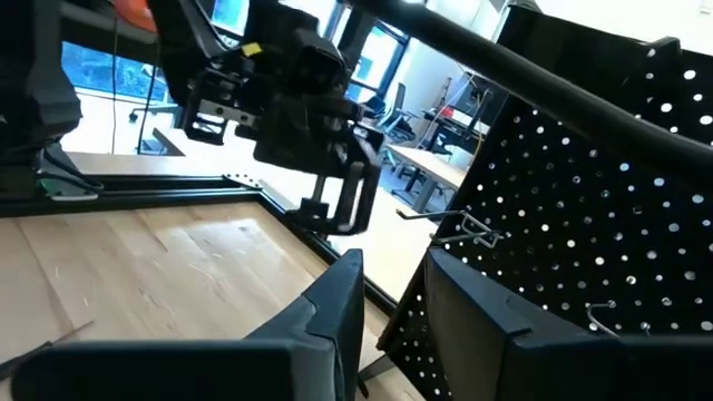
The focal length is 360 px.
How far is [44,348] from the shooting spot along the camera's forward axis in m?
0.311

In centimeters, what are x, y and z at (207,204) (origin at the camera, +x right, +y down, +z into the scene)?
(-27.7, 0.5, 63.9)

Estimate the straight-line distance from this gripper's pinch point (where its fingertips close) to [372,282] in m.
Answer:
0.506

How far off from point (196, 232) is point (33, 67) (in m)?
0.276

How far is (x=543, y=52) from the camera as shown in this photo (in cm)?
24.8

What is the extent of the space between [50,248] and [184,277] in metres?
0.146

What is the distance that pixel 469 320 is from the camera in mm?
72

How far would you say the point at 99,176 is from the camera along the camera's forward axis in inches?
21.41

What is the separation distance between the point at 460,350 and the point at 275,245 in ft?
1.851

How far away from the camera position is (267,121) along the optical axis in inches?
11.39

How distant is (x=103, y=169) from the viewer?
583mm

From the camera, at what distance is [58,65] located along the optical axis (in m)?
0.395

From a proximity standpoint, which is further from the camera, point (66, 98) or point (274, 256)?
point (274, 256)

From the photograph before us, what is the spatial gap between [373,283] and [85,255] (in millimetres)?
395

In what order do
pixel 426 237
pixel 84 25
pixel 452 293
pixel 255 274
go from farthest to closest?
pixel 426 237 > pixel 84 25 > pixel 255 274 > pixel 452 293

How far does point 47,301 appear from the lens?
13.83 inches

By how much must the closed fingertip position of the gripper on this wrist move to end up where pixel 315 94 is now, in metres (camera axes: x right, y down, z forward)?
(-0.053, -0.113, 0.208)

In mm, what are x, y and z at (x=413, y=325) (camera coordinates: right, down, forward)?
(60, 149, 433)

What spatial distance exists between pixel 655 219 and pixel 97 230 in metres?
0.606

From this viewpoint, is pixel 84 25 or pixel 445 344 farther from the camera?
pixel 84 25

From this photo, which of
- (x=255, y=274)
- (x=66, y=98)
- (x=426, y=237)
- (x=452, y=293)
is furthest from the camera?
(x=426, y=237)

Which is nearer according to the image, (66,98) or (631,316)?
(631,316)

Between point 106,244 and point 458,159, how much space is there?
10.662 ft

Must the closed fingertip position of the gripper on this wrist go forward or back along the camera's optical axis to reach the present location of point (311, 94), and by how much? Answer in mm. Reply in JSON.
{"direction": "forward", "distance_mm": 207}

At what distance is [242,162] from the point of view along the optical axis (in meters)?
0.898

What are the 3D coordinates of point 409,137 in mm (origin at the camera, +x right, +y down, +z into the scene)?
(523, -732, 4114)

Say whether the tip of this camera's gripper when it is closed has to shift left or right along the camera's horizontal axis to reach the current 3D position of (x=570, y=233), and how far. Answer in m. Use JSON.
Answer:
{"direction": "right", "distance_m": 0.173}
